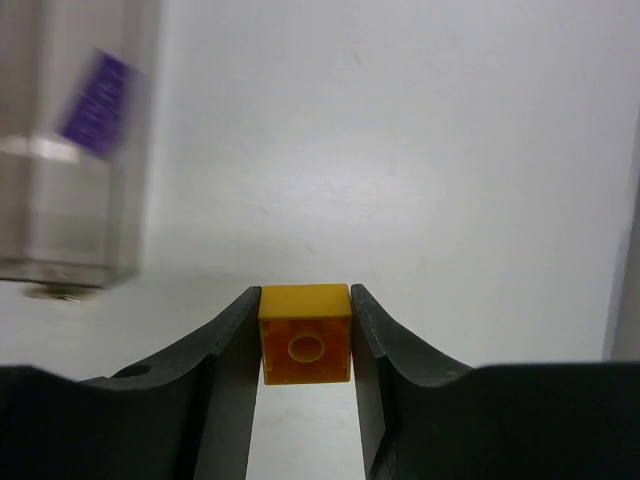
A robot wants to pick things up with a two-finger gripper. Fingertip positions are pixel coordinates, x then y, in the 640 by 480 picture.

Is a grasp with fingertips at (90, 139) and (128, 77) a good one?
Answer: No

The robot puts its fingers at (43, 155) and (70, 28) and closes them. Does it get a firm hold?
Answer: No

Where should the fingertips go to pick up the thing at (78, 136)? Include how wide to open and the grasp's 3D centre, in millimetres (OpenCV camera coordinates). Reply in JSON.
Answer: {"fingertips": [[73, 89], [143, 126]], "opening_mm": 52, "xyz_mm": [-149, -94, 275]}

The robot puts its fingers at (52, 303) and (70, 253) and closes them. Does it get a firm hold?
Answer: Yes

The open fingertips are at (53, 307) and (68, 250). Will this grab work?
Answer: Yes

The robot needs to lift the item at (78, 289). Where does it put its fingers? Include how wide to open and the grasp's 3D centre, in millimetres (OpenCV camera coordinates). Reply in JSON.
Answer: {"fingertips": [[70, 304], [81, 259]], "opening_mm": 33, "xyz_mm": [-174, 28, 276]}

